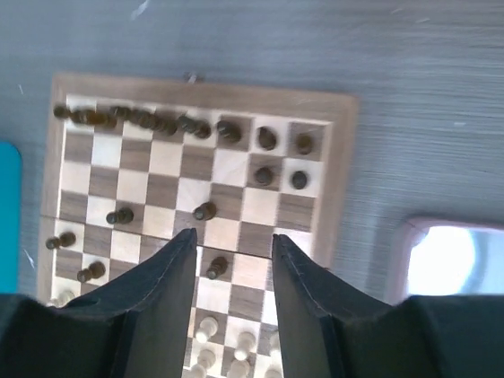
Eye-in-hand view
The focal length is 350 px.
Operator: How far must the jaws travel forward to reach the level of the dark pawn? Report lengths in cm.
Robot: 6.3
Operator: How far apart sideways are the gripper tips and the dark pawn, and in what direction? Report lengths in cm. Use signs: + is right.
Robot: -1.9
